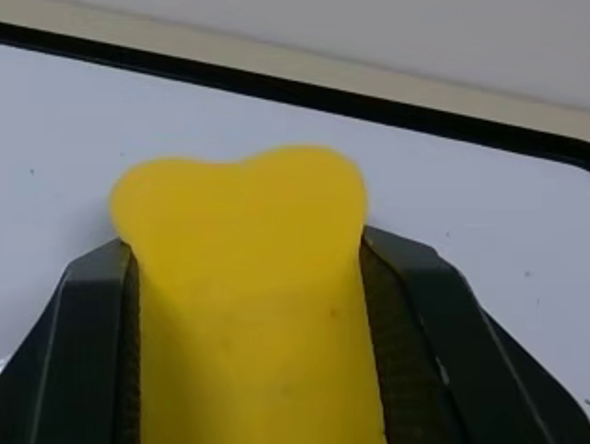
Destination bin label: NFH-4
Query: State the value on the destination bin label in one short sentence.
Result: The destination bin label is NFH-4.
Query: Can you tell how far the point at (536, 388) is from the camera, in millimeters?
Result: 72mm
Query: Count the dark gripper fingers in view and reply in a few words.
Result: Two gripper fingers
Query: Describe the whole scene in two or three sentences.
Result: Two dark gripper fingers are on either side of a yellow object with two rounded bumps at its far end. Beneath them is a white surface with small dark specks and a black edge. Beyond that edge are a cream strip and a plain grey area.
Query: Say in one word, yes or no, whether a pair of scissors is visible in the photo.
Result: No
